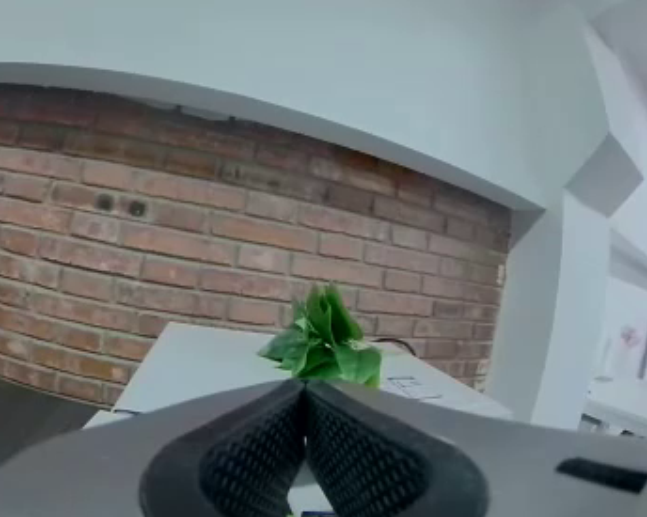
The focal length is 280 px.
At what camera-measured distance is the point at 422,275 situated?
73.7 centimetres

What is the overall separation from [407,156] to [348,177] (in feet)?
0.468

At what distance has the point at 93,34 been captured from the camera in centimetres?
33.0

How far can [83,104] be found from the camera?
17.21 inches

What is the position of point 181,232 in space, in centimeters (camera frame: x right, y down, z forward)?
(-28.8, -5.2, 53.3)

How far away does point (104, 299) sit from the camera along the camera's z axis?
47.9cm

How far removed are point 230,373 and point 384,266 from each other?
48.2cm

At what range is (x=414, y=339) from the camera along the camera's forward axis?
0.732m

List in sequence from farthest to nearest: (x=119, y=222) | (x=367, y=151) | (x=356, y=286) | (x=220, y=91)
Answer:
1. (x=356, y=286)
2. (x=367, y=151)
3. (x=119, y=222)
4. (x=220, y=91)

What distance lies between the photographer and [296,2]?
459 mm

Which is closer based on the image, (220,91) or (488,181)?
(220,91)

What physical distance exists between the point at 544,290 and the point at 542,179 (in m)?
0.331

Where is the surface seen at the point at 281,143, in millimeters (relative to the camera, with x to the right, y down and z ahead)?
(-92, -255, 595)

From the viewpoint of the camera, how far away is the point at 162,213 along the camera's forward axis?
1.698 ft

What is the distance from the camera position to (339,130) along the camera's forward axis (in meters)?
0.528

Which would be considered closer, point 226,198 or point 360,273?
point 226,198

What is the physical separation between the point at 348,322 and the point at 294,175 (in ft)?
1.304

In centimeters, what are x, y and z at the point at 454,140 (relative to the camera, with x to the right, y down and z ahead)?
(30.6, -27.1, 59.9)

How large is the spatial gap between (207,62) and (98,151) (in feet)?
0.971

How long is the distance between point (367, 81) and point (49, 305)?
0.808 metres

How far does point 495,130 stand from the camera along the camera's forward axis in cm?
65.3

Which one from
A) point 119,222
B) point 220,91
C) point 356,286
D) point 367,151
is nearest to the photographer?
point 220,91
